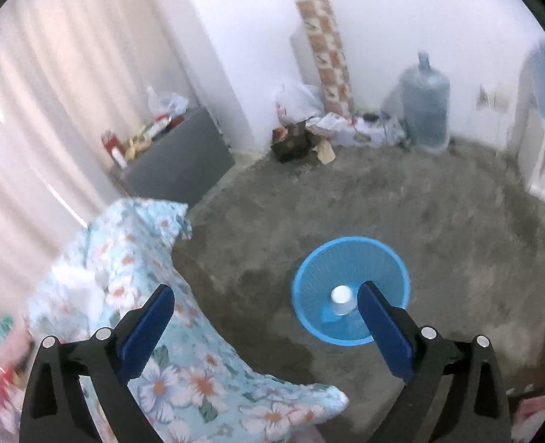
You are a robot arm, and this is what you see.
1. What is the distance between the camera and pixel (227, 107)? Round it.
1.12m
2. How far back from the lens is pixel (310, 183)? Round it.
1.01m
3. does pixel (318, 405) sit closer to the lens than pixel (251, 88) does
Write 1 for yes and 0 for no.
1
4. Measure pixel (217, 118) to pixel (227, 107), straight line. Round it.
0.10m
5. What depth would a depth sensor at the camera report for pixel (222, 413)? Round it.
0.17m
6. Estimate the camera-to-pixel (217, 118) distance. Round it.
1.18m
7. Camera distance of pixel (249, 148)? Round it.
1.32m
